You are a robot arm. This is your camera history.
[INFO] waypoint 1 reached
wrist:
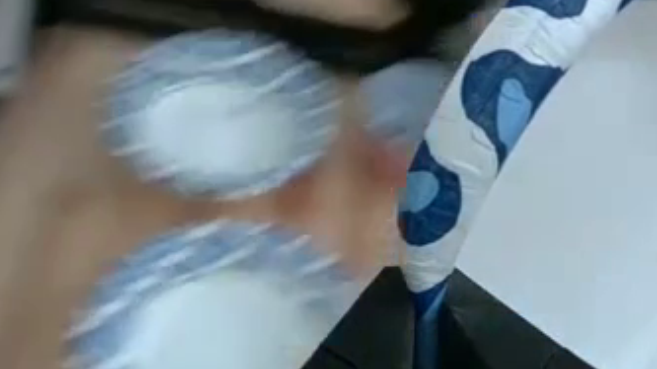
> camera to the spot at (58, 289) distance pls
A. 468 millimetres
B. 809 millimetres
A.
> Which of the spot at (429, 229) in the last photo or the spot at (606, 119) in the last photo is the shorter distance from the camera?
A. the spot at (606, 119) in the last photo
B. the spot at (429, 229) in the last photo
B.
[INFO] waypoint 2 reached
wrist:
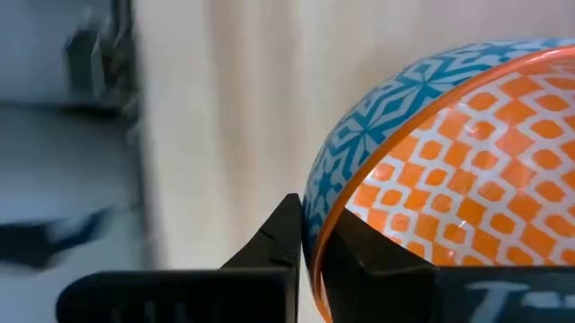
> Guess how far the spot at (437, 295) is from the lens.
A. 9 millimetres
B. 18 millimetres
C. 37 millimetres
C.
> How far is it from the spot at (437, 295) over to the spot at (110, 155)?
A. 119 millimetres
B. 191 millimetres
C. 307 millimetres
C.
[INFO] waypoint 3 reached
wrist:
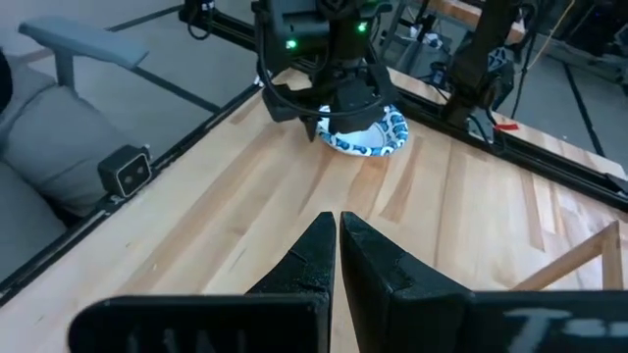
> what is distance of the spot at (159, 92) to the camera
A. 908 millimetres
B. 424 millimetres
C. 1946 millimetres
C.
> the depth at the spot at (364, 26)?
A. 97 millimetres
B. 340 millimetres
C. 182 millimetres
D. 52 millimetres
B.
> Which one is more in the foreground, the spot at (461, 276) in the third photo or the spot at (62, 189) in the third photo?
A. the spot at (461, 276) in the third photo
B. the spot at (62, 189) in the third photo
A.
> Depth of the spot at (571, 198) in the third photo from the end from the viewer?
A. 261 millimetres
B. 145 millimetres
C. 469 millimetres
B.
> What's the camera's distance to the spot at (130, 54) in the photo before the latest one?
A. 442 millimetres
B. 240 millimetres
B.
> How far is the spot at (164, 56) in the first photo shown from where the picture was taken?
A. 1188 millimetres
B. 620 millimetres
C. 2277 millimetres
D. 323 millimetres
B.
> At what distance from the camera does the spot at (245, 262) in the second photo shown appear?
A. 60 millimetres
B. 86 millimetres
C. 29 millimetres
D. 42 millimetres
A.
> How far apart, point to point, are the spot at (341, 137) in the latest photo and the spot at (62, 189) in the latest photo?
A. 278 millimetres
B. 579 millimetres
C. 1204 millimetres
B.
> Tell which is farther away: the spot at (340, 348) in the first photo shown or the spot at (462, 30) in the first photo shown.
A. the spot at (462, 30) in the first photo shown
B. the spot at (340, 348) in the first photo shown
A.
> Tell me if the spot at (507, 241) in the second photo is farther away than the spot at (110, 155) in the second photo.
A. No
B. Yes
A.
